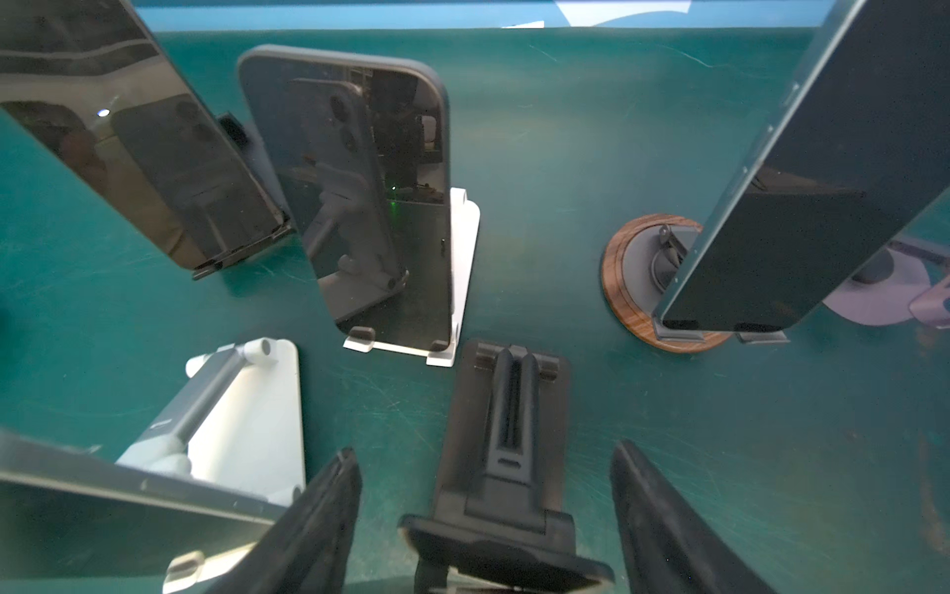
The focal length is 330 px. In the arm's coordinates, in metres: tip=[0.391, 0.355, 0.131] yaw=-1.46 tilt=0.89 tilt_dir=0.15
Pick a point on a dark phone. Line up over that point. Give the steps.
Dark phone: pixel (505, 557)
Going straight down, the gripper lands at: (478, 456)
Offset right in the picture ≈ 0.009 m
Offset up in the picture ≈ -0.025 m
Picture right, in the arm's axes = (cos(yaw), sin(yaw)) = (cos(-1.46), sin(-1.46)) = (0.111, -0.994)
Picture up, in the arm's axes = (-sin(yaw), cos(yaw)) = (0.994, 0.111)
Move = offset right × picture right + offset up × picture up = 0.009 × (0.111, -0.994) + (-0.025) × (0.994, 0.111) = (-0.024, -0.012) m
Target = tip + move = (0.391, 0.355) + (-0.024, -0.012) = (0.367, 0.343) m
Length of the move = √((-0.024)² + (-0.012)²) = 0.027 m
Lined up already (within 0.02 m)? 0.027 ≥ 0.02, so no
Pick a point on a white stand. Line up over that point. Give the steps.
White stand: pixel (462, 253)
Going straight down, the gripper lands at: (478, 456)
Offset right in the picture ≈ -0.012 m
Offset up in the picture ≈ 0.117 m
Picture right, in the arm's axes = (cos(yaw), sin(yaw)) = (cos(-1.46), sin(-1.46)) = (0.111, -0.994)
Picture up, in the arm's axes = (-sin(yaw), cos(yaw)) = (0.994, 0.111)
Move = offset right × picture right + offset up × picture up = -0.012 × (0.111, -0.994) + 0.117 × (0.994, 0.111) = (0.115, 0.025) m
Target = tip + move = (0.391, 0.355) + (0.115, 0.025) = (0.506, 0.380) m
Length of the move = √(0.115² + 0.025²) = 0.118 m
Lined up already (within 0.02 m)? 0.118 ≥ 0.02, so no
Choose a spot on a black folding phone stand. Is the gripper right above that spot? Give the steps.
Black folding phone stand: pixel (505, 401)
Going straight down, the gripper lands at: (478, 456)
Offset right in the picture ≈ 0.012 m
Offset up in the picture ≈ 0.021 m
Picture right, in the arm's axes = (cos(yaw), sin(yaw)) = (cos(-1.46), sin(-1.46)) = (0.111, -0.994)
Picture up, in the arm's axes = (-sin(yaw), cos(yaw)) = (0.994, 0.111)
Move = offset right × picture right + offset up × picture up = 0.012 × (0.111, -0.994) + 0.021 × (0.994, 0.111) = (0.022, -0.010) m
Target = tip + move = (0.391, 0.355) + (0.022, -0.010) = (0.413, 0.345) m
Length of the move = √(0.022² + (-0.010)²) = 0.024 m
Lined up (within 0.02 m)? 0.024 ≥ 0.02, so no
